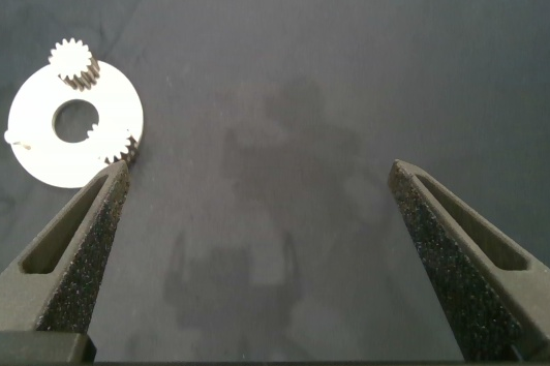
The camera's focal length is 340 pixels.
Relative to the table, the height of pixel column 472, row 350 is 0.251 m.
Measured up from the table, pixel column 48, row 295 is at 0.264 m.
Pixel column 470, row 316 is 0.252 m above the table.
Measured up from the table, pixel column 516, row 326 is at 0.266 m.
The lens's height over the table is 0.337 m.
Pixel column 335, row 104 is 0.000 m above the table.
